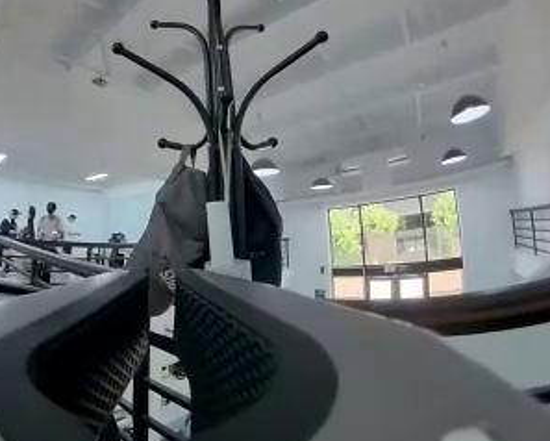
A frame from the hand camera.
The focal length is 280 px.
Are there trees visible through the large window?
Yes, green trees are visible through the large window.

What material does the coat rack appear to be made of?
The coat rack appears to be made of black-painted metal.

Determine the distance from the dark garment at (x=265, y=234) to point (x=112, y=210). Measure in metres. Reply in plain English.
Somewhere around 5.57 m.

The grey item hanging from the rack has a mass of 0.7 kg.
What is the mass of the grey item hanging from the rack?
Its mass is 0.7 kg.

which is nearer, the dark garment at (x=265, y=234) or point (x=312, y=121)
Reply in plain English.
The dark garment at (x=265, y=234), it seems.

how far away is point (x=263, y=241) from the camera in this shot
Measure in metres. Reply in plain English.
That's 0.47 m.

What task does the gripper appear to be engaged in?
The gripper appears to be hanging an item on, or removing one from, a coat rack.

